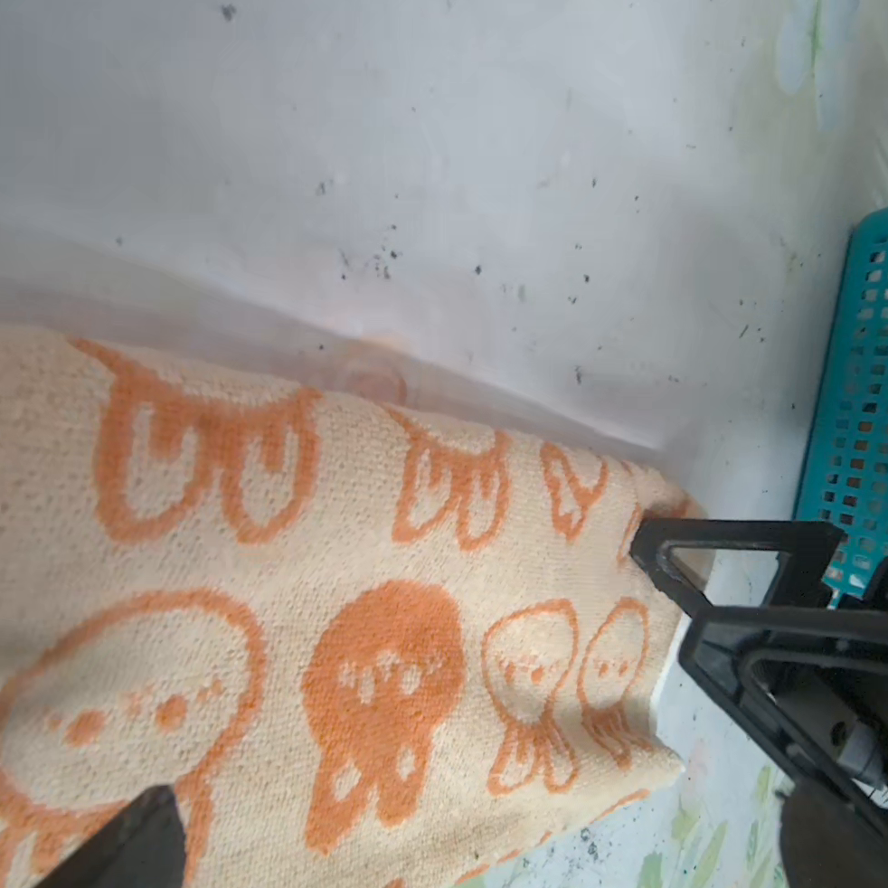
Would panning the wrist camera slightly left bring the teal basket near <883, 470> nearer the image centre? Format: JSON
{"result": "no"}
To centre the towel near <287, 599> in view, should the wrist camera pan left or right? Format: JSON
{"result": "left"}
